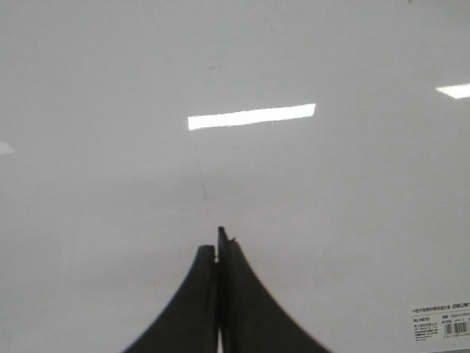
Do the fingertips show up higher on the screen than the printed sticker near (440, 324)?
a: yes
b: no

a

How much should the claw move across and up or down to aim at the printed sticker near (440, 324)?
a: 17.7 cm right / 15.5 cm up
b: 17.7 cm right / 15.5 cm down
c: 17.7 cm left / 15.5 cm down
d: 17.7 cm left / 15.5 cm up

b

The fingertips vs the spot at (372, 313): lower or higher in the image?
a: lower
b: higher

b

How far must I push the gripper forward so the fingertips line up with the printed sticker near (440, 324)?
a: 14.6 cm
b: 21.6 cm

a

